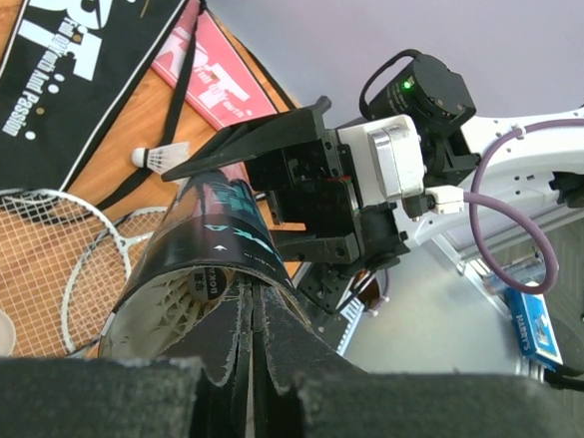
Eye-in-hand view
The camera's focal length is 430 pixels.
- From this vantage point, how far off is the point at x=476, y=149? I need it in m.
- That's 0.431 metres.
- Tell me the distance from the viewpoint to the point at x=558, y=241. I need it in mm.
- Depth: 3529 millimetres.
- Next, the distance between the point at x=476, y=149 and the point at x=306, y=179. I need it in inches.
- Roughly 7.5 inches.
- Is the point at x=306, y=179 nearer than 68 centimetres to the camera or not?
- Yes
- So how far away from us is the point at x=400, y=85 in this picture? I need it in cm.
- Maybe 33.9 centimetres.
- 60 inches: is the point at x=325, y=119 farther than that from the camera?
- No
